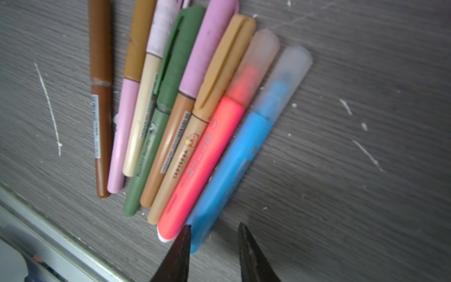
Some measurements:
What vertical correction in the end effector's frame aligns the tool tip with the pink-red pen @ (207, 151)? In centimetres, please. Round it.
up by 4
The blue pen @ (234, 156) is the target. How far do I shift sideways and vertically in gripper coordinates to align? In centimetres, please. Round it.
right by 1, up by 4
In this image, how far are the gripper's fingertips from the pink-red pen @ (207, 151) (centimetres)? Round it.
5
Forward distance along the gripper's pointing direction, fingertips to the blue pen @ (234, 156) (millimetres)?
15
